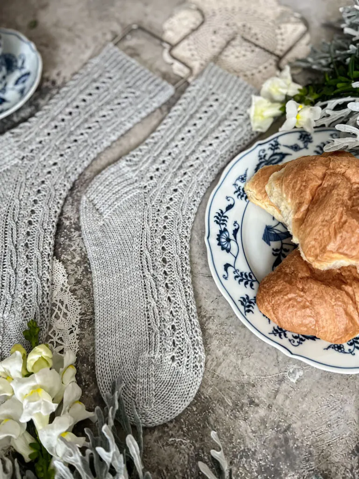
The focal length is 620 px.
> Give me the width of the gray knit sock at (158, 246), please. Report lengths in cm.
10.0 cm.
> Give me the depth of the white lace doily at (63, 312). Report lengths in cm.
56.4 cm.
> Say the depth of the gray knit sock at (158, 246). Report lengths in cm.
58.2 cm.
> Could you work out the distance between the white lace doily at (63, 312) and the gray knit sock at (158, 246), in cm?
10.6 cm.
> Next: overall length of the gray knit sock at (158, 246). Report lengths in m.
0.335 m.
